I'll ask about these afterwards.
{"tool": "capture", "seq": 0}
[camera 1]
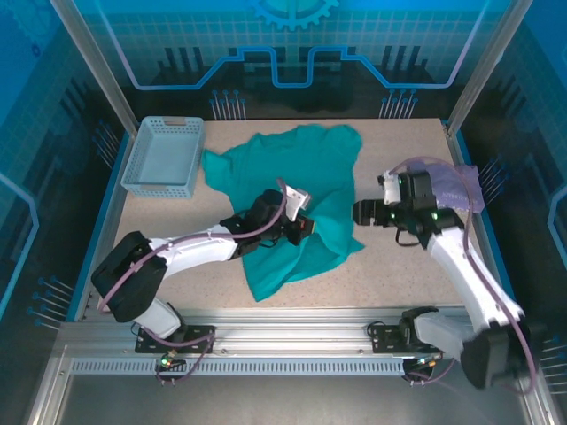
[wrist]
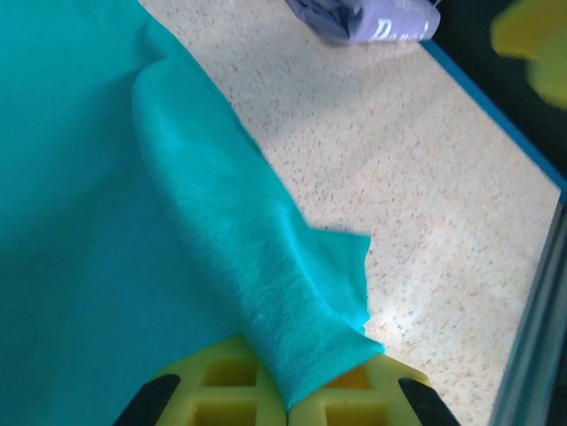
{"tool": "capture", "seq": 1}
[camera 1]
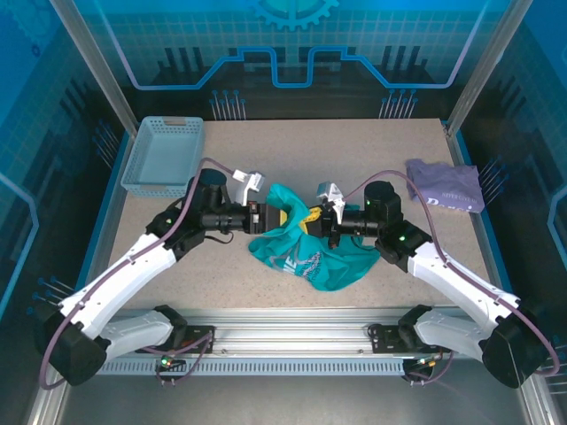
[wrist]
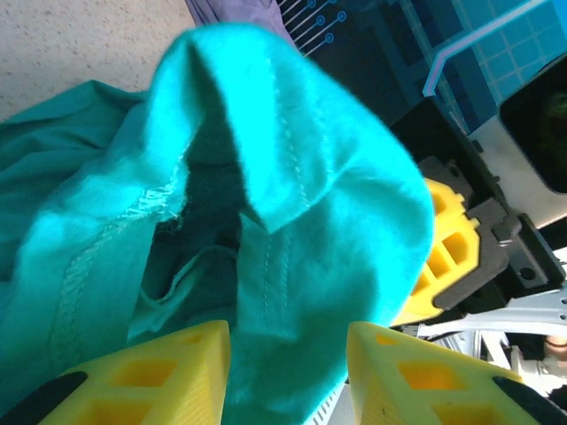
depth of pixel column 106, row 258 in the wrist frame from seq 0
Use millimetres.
~198 millimetres.
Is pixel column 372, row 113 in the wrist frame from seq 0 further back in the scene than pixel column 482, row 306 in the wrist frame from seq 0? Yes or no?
Yes.
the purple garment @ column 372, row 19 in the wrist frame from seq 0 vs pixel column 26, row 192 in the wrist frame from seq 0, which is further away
The purple garment @ column 372, row 19 in the wrist frame from seq 0.
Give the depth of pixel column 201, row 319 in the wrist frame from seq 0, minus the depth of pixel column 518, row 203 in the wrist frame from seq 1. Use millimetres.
47 millimetres.
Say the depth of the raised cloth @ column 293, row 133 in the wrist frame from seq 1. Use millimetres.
~61 millimetres.
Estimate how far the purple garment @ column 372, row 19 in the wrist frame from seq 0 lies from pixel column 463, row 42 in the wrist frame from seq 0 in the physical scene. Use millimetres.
~231 millimetres.
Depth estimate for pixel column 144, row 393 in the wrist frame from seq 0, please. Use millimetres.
~59 millimetres.
